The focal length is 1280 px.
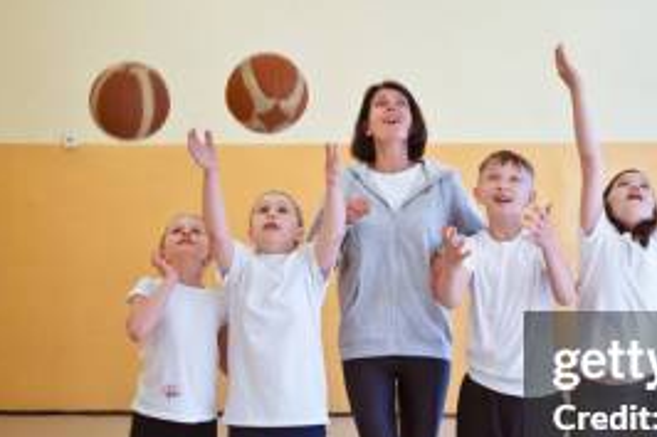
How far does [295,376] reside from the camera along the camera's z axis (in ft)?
10.6

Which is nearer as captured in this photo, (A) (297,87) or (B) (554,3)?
(A) (297,87)

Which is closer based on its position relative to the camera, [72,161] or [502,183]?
[502,183]

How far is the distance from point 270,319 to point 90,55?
3548 mm

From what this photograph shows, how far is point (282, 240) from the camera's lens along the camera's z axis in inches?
131

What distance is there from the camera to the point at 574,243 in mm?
6356

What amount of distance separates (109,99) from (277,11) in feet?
9.23

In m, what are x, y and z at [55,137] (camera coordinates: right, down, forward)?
(-1.37, -0.41, 6.51)

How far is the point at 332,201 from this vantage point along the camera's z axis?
10.4ft

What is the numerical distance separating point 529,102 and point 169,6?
1.87 metres

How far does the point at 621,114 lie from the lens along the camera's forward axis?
21.0 ft

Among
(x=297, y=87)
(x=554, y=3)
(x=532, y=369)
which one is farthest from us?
(x=554, y=3)

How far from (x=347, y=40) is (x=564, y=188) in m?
1.32

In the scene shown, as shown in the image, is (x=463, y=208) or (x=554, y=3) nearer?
(x=463, y=208)

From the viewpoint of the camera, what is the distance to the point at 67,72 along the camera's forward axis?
6.47m

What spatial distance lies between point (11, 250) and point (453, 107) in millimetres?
2346

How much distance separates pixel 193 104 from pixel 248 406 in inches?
135

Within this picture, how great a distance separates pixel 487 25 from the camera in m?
6.41

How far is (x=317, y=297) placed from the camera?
3.30 m

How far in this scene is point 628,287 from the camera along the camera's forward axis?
319cm

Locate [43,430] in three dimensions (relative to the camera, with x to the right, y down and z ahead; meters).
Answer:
(-1.37, 1.02, 6.23)

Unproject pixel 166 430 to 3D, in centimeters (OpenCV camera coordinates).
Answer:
(-41, 54, 330)

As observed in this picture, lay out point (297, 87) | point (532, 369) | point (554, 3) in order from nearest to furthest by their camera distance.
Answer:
point (532, 369), point (297, 87), point (554, 3)
